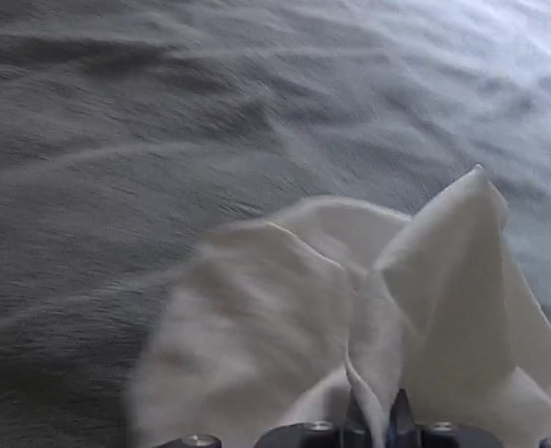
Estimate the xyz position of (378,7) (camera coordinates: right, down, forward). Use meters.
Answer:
(0.110, -0.251, 0.597)

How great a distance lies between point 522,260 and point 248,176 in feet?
0.521

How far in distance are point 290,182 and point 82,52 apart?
0.628 ft

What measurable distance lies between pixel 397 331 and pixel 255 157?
0.183 metres

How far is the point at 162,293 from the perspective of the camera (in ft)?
0.697

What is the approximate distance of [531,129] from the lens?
0.440 m

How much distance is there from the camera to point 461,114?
0.421 m

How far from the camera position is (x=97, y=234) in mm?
235

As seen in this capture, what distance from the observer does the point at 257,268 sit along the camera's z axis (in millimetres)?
200

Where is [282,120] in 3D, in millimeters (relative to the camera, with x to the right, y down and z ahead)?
(3, -66, 350)

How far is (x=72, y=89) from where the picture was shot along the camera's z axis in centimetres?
33.0

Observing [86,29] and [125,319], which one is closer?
[125,319]

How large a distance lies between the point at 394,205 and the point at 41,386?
8.17 inches

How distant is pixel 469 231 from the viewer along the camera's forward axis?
0.169m

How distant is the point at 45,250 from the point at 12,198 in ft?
0.137

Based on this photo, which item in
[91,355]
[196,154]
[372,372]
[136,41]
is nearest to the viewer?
[372,372]

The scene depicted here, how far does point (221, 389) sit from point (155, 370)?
26 mm

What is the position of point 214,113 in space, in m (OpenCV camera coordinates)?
(-0.039, -0.069, 0.340)

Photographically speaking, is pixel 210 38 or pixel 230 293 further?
pixel 210 38

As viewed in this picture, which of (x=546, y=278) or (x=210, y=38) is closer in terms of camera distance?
(x=546, y=278)

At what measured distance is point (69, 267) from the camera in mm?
215

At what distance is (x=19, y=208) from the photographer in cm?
23.7

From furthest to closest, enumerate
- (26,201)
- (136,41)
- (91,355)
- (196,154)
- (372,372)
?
(136,41) > (196,154) > (26,201) > (91,355) > (372,372)
